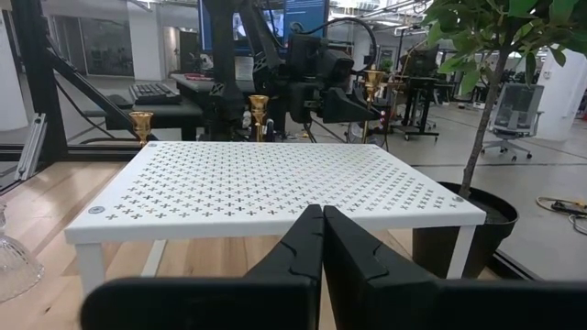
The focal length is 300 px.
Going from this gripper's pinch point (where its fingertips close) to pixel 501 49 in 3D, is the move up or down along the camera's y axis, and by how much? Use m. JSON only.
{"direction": "up", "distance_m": 0.144}

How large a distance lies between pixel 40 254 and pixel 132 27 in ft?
14.396

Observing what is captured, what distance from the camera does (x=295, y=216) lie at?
0.699 ft

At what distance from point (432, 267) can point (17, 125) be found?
4628 millimetres

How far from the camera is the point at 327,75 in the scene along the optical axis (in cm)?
51.4

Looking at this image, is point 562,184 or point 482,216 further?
point 562,184

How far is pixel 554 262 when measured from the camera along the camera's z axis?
191.4 cm

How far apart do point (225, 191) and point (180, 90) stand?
3.407 feet

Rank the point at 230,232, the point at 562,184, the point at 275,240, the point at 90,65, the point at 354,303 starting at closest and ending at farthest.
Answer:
1. the point at 354,303
2. the point at 230,232
3. the point at 275,240
4. the point at 562,184
5. the point at 90,65

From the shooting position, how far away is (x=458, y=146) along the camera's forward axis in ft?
14.471

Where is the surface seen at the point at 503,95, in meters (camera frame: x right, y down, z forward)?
(3.165, -1.051, 4.434)

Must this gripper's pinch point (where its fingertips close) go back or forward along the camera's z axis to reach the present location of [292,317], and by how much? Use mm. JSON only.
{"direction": "back", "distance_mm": 74}

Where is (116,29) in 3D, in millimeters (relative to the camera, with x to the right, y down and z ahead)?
(-2344, -1794, 3890)

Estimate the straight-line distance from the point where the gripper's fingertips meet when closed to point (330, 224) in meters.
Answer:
0.024

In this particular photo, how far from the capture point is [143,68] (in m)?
4.044

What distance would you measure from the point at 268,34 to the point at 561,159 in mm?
5236

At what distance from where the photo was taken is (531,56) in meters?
0.305

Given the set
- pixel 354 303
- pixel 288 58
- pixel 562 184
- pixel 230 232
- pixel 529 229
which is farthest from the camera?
pixel 562 184

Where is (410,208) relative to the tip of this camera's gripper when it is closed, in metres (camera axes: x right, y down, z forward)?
(0.081, 0.015, 0.125)

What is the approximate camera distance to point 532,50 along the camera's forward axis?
0.306 meters

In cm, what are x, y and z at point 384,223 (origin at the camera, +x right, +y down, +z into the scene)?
(6.9, 4.3, 22.4)

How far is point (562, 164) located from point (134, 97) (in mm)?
5137

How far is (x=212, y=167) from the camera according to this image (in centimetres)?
30.3

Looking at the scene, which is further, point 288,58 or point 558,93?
point 558,93

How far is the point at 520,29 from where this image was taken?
1.018 ft

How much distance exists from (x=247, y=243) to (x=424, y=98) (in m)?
5.096

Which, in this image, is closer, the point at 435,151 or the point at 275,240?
the point at 275,240
